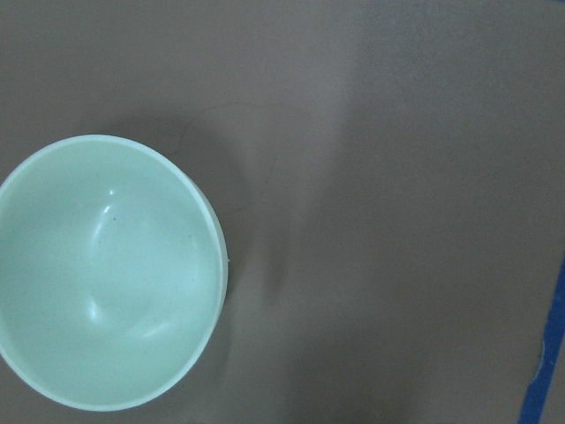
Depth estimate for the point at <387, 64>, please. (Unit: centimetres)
approx. 23.5 cm
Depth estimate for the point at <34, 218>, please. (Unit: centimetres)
approx. 22.2 cm
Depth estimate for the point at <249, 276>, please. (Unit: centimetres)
approx. 24.6 cm
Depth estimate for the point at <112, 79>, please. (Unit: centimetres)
approx. 26.2 cm
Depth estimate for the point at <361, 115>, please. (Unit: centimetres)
approx. 23.7 cm
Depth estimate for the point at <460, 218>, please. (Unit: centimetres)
approx. 22.8 cm
